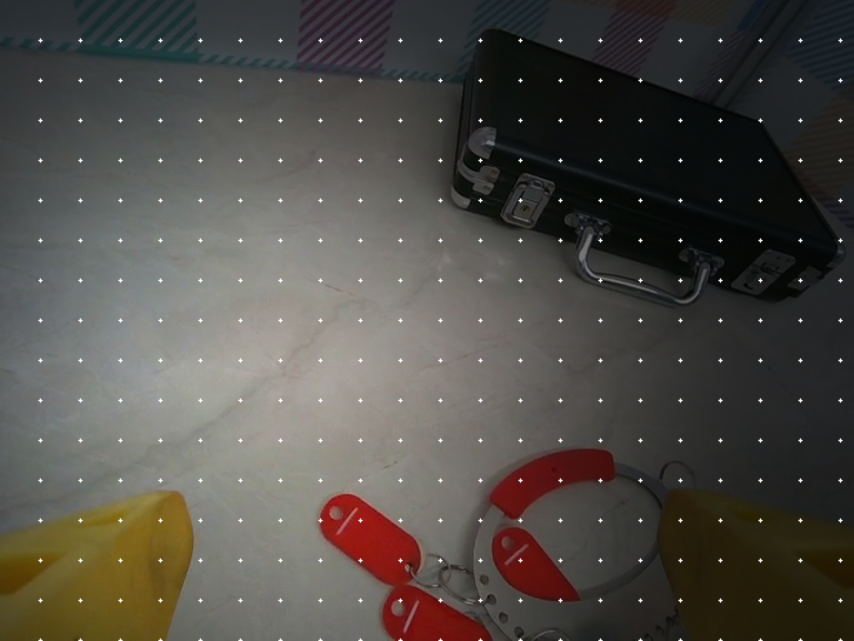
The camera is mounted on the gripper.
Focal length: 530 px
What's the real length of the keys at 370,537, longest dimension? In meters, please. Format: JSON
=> {"estimate_m": 0.049}
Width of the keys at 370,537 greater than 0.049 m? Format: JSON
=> {"estimate": false}
